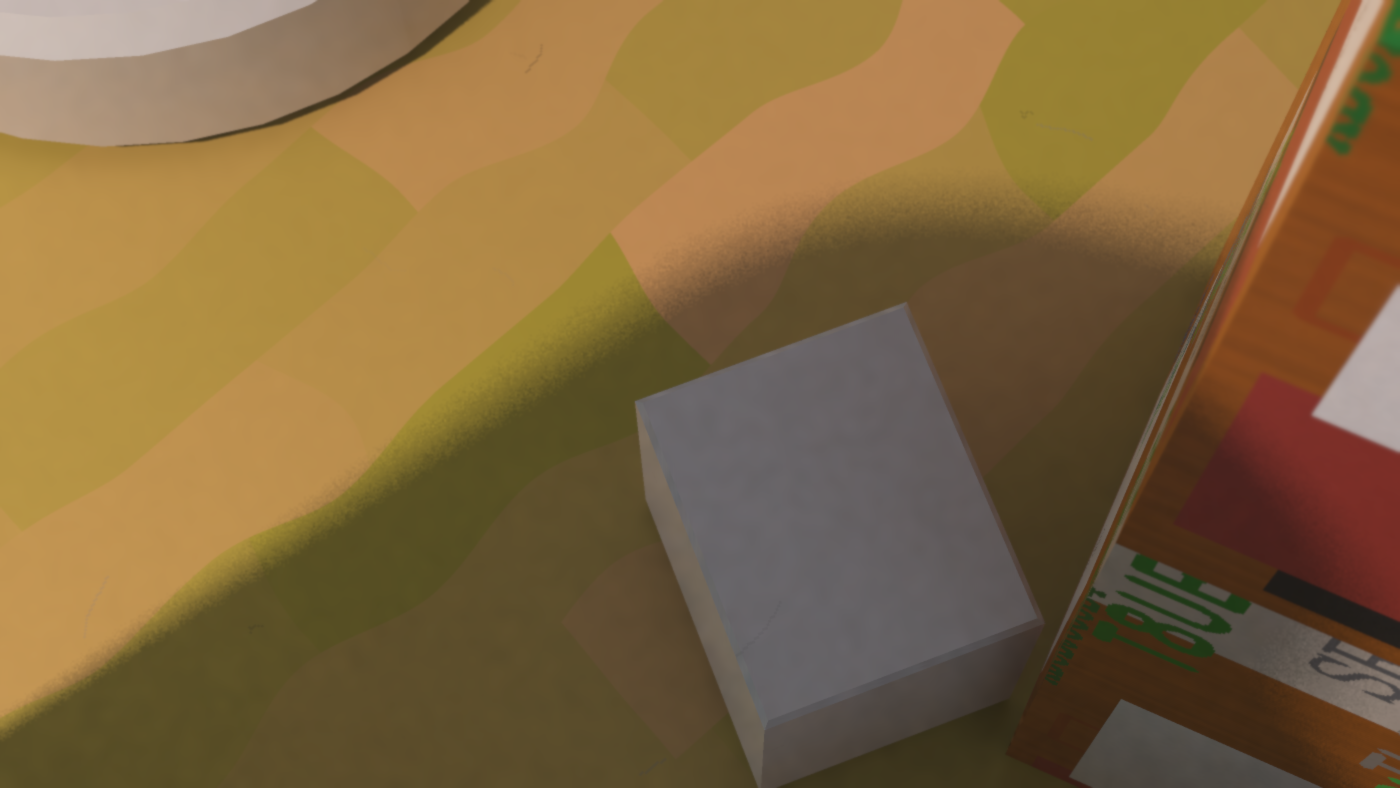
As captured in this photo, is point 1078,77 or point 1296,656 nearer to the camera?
point 1296,656

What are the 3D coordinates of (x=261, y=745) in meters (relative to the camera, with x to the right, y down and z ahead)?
(-0.055, 0.044, 0.344)

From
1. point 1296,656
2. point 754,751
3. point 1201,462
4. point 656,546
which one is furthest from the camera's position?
point 656,546

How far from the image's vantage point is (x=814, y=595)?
0.305 meters

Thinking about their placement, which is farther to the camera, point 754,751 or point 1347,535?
point 754,751

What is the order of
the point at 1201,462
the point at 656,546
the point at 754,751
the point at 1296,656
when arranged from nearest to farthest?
1. the point at 1201,462
2. the point at 1296,656
3. the point at 754,751
4. the point at 656,546

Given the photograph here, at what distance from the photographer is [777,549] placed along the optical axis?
0.307m

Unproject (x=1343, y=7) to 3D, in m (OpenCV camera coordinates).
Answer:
(0.062, -0.037, 0.262)

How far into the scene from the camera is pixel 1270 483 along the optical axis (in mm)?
213

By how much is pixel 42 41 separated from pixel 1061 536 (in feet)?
0.469

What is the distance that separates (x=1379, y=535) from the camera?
8.37 inches

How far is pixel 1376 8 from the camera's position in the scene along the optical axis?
16.8 centimetres

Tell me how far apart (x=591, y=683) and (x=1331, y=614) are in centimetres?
13.1

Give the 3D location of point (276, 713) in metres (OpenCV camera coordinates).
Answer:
(-0.054, 0.040, 0.345)

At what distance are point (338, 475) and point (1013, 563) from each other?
0.315 feet

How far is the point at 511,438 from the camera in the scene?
0.356 metres

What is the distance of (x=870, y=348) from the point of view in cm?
31.4

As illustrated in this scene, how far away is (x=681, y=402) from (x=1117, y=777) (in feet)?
0.230

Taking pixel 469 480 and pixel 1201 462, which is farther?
pixel 469 480

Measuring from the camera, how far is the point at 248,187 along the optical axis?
1.206ft

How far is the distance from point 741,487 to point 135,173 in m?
0.108

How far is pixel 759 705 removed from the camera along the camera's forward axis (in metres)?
0.302

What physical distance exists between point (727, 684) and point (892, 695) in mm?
26
